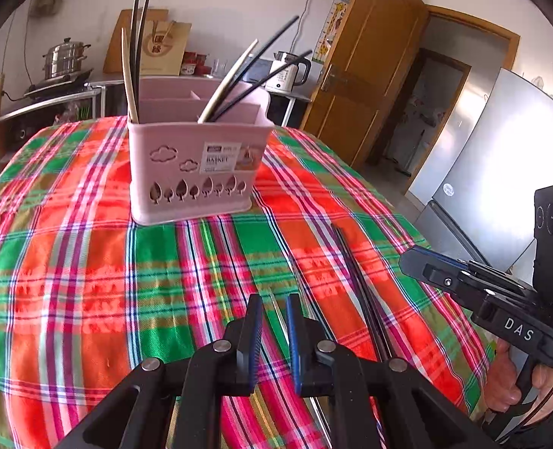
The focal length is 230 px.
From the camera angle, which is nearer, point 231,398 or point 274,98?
point 231,398

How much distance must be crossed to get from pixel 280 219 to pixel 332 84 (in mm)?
1292

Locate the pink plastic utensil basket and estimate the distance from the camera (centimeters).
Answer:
(196, 168), 21.6 centimeters

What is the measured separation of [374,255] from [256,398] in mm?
233

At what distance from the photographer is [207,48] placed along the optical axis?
3.687 feet

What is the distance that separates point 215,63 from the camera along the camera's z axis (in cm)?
114.0

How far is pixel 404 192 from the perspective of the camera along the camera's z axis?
274.3 centimetres

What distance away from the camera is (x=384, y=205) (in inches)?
16.76

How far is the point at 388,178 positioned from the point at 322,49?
2140 mm

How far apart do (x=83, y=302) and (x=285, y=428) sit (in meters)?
0.185

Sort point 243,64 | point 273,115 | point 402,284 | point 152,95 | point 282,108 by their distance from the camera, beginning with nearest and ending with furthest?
1. point 243,64
2. point 152,95
3. point 402,284
4. point 282,108
5. point 273,115

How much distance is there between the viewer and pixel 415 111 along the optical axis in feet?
9.610

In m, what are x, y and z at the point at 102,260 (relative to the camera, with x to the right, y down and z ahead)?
(-0.160, 0.030, 0.169)

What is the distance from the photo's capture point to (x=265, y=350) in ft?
0.533

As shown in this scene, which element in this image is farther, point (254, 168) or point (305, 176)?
point (305, 176)

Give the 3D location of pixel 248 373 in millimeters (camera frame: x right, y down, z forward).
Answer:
(-9, 50, 66)

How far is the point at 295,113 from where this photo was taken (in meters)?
1.300

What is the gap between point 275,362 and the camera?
15.7 centimetres
